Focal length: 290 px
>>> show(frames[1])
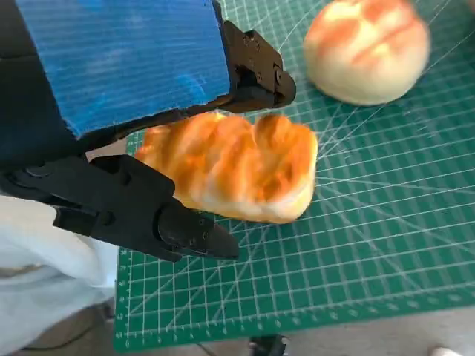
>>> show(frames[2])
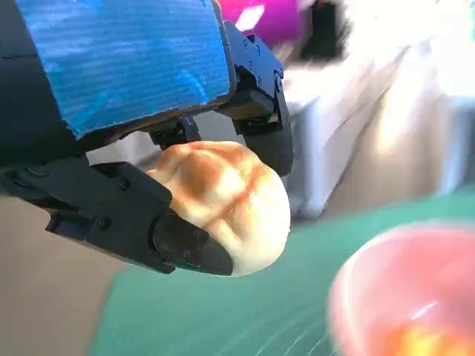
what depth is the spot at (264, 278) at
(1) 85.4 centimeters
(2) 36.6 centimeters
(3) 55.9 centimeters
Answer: (2) 36.6 centimeters
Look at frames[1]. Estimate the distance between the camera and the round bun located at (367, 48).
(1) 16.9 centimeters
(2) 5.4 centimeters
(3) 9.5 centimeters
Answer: (1) 16.9 centimeters
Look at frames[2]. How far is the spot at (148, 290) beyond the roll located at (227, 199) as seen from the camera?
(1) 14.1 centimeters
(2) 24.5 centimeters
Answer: (2) 24.5 centimeters
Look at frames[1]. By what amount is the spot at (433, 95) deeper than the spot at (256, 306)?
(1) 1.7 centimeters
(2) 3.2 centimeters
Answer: (2) 3.2 centimeters
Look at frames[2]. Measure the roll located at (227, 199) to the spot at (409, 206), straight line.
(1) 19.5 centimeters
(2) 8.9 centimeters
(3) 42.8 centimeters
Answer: (3) 42.8 centimeters
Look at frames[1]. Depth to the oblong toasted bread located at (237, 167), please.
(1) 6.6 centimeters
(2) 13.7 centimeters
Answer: (2) 13.7 centimeters
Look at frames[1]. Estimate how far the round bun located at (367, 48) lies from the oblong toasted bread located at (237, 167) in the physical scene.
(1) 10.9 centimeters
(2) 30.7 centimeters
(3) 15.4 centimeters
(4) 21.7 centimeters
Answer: (1) 10.9 centimeters
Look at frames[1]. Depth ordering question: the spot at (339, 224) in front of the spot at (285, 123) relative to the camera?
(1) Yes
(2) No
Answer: (2) No
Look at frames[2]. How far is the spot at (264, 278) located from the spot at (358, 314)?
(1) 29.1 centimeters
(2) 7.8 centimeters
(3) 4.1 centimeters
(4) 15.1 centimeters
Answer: (4) 15.1 centimeters
